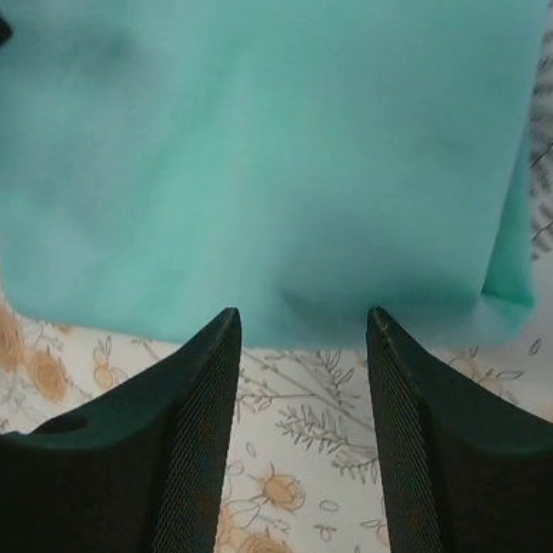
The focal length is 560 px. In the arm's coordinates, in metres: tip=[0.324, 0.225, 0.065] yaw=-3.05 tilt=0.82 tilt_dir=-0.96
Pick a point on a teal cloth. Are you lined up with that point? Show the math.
Teal cloth: at (252, 105)
Going straight down, the gripper lands at: (327, 305)
Offset right in the picture ≈ -0.030 m
Offset up in the picture ≈ 0.058 m
Picture right, in the arm's axes = (cos(yaw), sin(yaw)) = (cos(-3.05), sin(-3.05)) = (-0.996, -0.091)
Picture up, in the arm's axes = (-sin(yaw), cos(yaw)) = (0.091, -0.996)
Move = offset right × picture right + offset up × picture up = -0.030 × (-0.996, -0.091) + 0.058 × (0.091, -0.996) = (0.035, -0.055) m
Target = tip + move = (0.324, 0.225) + (0.035, -0.055) = (0.359, 0.170) m
Length of the move = √(0.035² + (-0.055)²) = 0.065 m
Lined up (within 0.02 m)? 0.065 ≥ 0.02, so no
